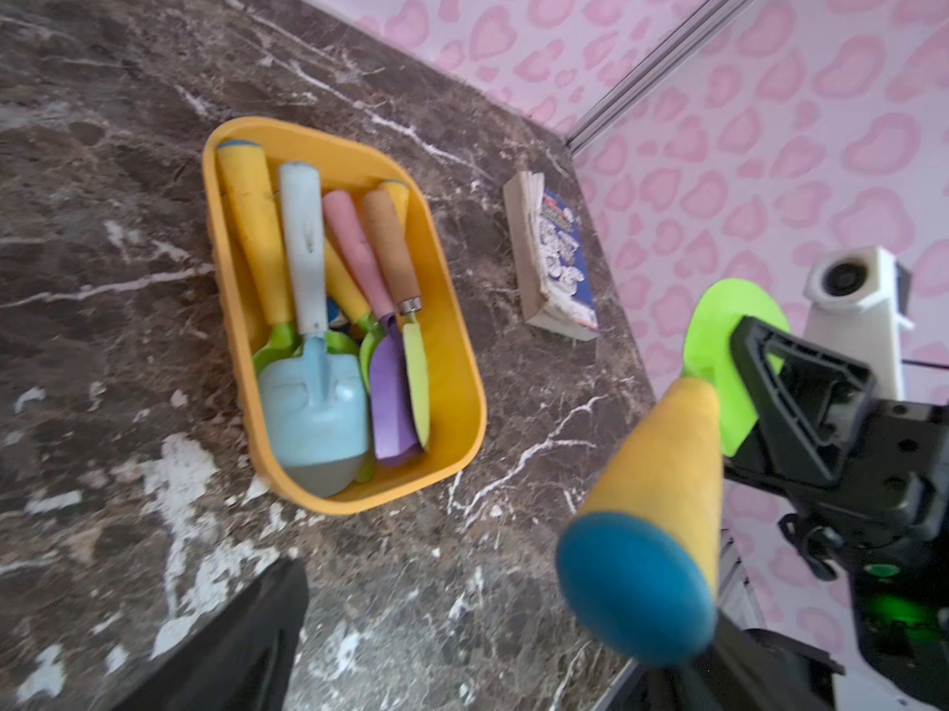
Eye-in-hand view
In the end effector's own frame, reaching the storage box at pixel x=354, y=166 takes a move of 9 cm left, 7 cm up and 28 cm forward.
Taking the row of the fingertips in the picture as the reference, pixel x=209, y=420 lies above it.
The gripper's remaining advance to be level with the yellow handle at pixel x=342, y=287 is 22 cm.
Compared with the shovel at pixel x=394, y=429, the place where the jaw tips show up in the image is lower.
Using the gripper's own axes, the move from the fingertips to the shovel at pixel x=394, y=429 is 5 cm left, 8 cm down and 16 cm forward.
